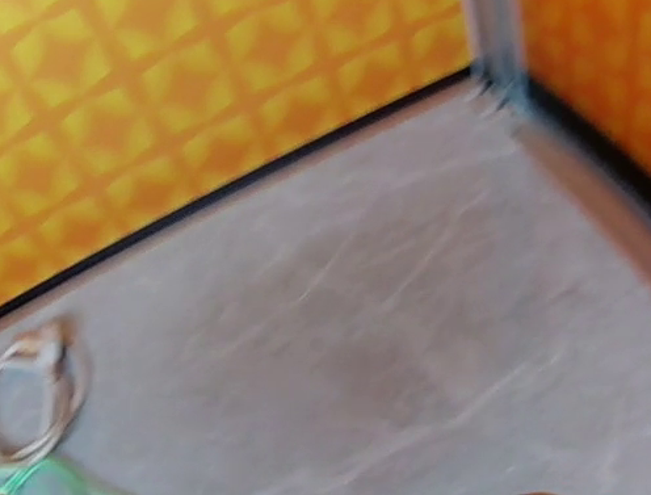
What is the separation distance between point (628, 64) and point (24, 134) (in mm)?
471

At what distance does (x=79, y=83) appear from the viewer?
0.385 meters

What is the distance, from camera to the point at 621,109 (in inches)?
14.81

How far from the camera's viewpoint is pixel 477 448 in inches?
11.17

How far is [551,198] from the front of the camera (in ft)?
1.236

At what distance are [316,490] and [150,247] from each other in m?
0.270

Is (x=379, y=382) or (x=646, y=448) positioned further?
(x=379, y=382)

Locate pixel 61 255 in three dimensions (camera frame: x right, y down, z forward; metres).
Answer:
(-0.247, 0.008, 0.477)

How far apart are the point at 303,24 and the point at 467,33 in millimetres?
168

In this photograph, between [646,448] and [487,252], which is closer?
[646,448]

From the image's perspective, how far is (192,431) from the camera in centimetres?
33.8

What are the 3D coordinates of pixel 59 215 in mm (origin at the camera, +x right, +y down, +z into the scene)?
(-234, -28, 450)

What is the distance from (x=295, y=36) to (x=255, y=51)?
3.6 centimetres

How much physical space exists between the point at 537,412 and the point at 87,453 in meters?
0.298

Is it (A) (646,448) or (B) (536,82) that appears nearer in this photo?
(A) (646,448)

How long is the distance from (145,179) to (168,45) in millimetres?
124

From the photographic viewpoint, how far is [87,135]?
41.6 centimetres

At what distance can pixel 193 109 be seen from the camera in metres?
0.438

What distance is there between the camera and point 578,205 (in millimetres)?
366

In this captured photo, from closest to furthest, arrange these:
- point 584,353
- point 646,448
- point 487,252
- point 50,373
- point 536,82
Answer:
1. point 646,448
2. point 584,353
3. point 487,252
4. point 50,373
5. point 536,82

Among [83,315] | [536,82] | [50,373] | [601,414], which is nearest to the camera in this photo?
[601,414]

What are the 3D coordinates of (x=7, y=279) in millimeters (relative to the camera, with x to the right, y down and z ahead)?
(-305, 32, 469)

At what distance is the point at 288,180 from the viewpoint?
0.465 metres
